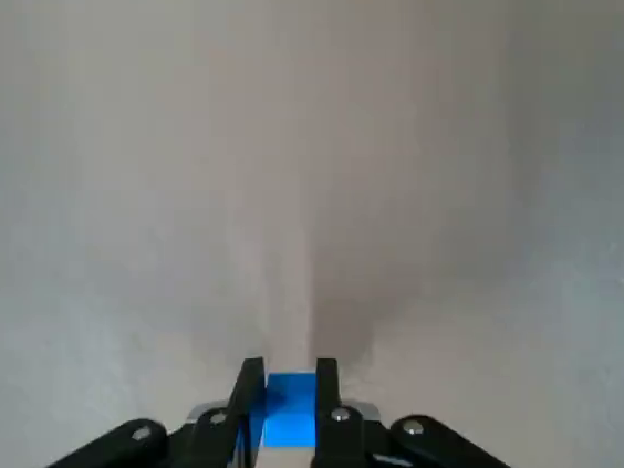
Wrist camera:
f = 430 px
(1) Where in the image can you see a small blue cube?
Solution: column 289, row 418
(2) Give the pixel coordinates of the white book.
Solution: This image doesn't seem to have a white book in it.
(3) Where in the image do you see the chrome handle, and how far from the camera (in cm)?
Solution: I can't spot any chrome handle.
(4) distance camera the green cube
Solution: This image doesn't seem to have a green cube in it.
